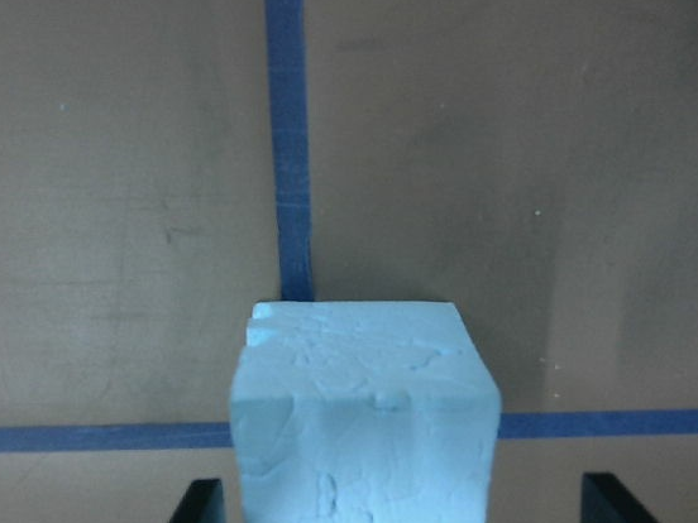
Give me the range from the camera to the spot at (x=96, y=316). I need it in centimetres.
It's about 16.7 centimetres away.
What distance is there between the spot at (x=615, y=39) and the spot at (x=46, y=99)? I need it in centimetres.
About 14.2 centimetres apart.
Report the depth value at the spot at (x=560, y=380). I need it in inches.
Maybe 6.9 inches.
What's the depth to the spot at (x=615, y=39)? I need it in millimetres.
That's 146 millimetres.
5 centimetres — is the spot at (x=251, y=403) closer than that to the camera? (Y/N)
N
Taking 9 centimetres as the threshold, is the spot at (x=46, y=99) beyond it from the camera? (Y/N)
Y
